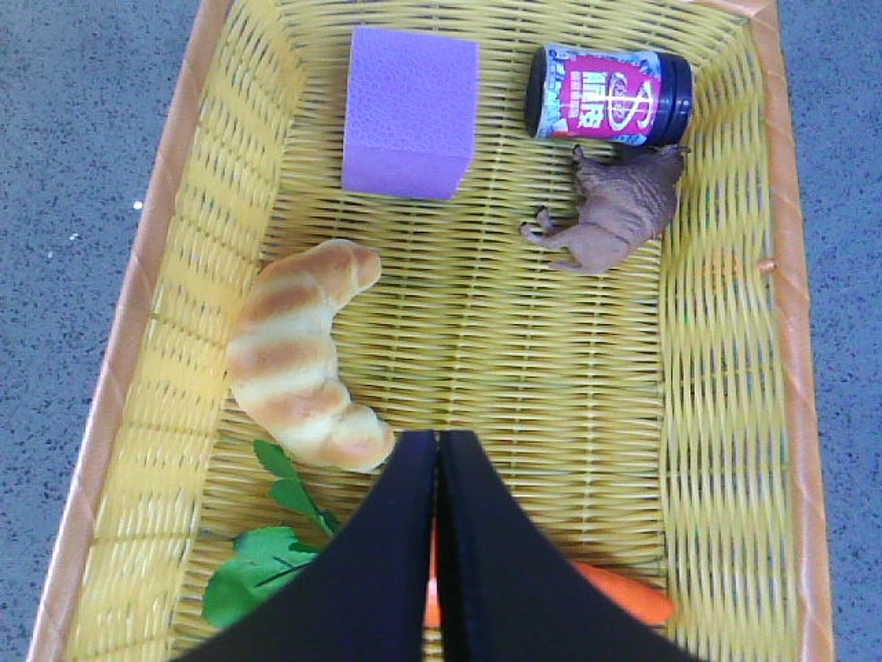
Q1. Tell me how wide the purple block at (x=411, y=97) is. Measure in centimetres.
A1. 5.9 centimetres

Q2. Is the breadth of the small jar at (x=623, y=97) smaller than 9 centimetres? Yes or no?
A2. yes

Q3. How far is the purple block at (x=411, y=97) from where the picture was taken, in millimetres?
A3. 317 millimetres

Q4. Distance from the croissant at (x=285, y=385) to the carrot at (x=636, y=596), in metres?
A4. 0.179 metres

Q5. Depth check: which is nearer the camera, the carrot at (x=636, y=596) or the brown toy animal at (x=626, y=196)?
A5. the carrot

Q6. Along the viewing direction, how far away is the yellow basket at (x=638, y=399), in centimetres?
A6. 34.7 centimetres

